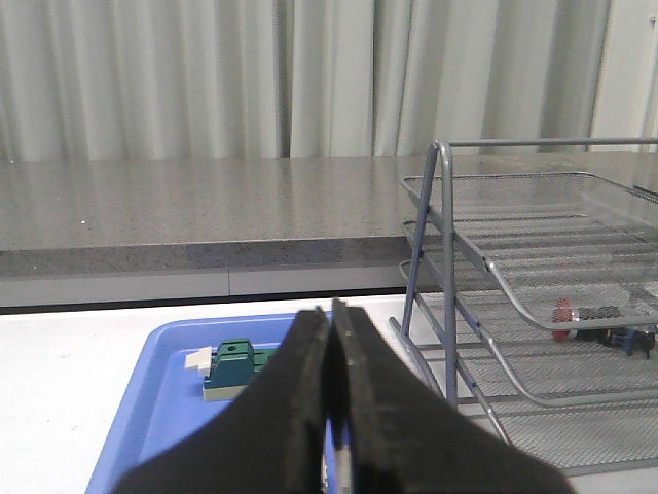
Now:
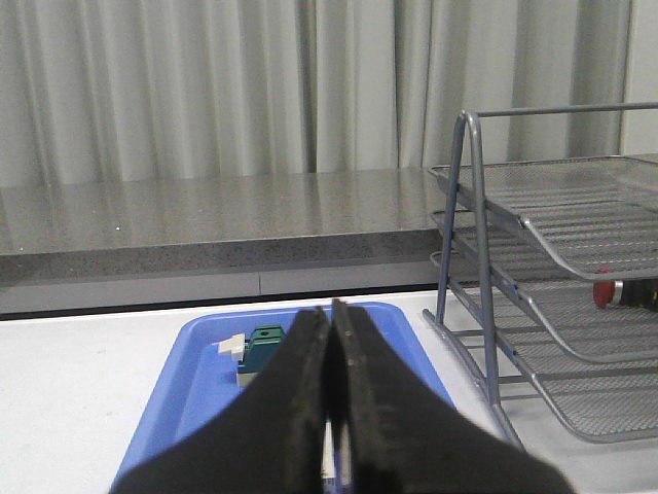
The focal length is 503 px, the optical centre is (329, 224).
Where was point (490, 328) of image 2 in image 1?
[452, 355]
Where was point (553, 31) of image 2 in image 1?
[532, 26]
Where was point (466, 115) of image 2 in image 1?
[438, 145]
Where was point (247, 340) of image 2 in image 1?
[214, 353]
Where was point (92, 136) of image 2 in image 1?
[56, 112]
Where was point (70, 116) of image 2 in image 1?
[33, 91]
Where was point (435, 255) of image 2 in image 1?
[403, 265]
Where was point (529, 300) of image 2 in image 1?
[490, 339]
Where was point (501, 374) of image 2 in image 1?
[459, 395]
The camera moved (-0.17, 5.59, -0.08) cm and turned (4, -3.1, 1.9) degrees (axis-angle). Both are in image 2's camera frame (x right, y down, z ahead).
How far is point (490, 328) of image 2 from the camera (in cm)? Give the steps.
Match in image 1: (452, 355)
Lens distortion: small
Corrected for the turn = (452, 355) rotated by (-4, 3.1, -1.9) degrees = (489, 391)
Parallax in y = 391 − 328 = 63 px
Pixels from centre = 391 − 224 = 167 px
Depth = (focal length × move down − pixels from centre × move ahead) ÷ parallax = (503 × 5.59 − 167 × (-0.08)) ÷ 63 = (2811.77 − (-13.36)) ÷ 63 = 2825.13 ÷ 63 = 44.8 cm
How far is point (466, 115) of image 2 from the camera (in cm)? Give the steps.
Match in image 1: (438, 145)
Lens distortion: small
Corrected for the turn = (438, 145) rotated by (-4, 3.1, -1.9) degrees = (464, 176)
Parallax in y = 176 − 115 = 61 px
Pixels from centre = 176 − 224 = -48 px
Depth = (focal length × move down − pixels from centre × move ahead) ÷ parallax = (503 × 5.59 − (-48) × (-0.08)) ÷ 61 = (2811.77 − 3.84) ÷ 61 = 2807.93 ÷ 61 = 46.0 cm
